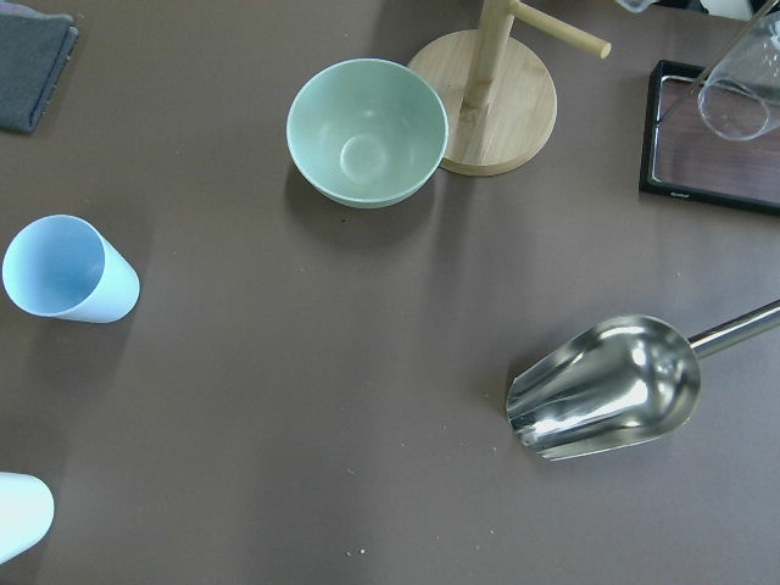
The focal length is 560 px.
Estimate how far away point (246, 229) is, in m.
0.51
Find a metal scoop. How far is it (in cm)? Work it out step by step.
Position in the image: (616, 389)
Endpoints: (634, 316), (661, 436)
Size in the image = sqrt((661 - 634)^2 + (436 - 316)^2) = 123 px
True size: about 9.6 cm
Distance from the camera = focal length * true size / size in the image = 560 * 9.6 / 123 = 43.7 cm
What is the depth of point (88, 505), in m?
0.45
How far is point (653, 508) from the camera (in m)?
0.45
